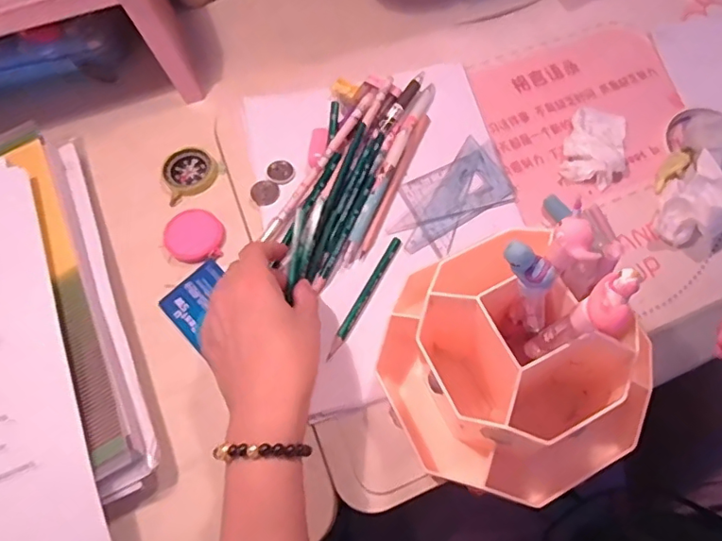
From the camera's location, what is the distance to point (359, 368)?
402 mm

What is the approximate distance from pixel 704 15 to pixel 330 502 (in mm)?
592

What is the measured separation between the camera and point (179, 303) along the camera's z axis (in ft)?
1.463

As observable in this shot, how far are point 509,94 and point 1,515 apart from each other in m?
0.496

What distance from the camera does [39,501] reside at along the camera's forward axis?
353 millimetres

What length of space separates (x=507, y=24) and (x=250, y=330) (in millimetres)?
411

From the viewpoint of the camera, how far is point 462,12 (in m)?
0.538

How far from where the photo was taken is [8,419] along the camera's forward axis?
0.372 m

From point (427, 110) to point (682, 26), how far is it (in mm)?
291

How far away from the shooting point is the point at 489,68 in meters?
0.506

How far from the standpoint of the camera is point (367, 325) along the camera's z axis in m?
0.408

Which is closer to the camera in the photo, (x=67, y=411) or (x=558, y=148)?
(x=67, y=411)

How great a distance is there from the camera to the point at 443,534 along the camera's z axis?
52.9cm

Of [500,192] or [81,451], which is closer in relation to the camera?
[81,451]

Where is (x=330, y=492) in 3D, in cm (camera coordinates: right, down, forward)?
(-1.9, 15.6, 37.8)

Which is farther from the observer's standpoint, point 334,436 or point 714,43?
point 714,43

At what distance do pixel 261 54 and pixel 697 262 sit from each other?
45.9 cm

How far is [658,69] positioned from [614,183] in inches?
5.83

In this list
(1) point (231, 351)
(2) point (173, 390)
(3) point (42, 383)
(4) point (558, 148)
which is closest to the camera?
(1) point (231, 351)

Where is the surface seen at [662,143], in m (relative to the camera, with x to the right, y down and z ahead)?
(0.278, -0.117, 0.447)

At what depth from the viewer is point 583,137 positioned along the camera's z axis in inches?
17.68

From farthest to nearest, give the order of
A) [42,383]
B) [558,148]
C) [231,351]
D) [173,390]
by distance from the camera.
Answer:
[558,148]
[173,390]
[42,383]
[231,351]

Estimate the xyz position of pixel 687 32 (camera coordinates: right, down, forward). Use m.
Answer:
(0.340, -0.249, 0.500)
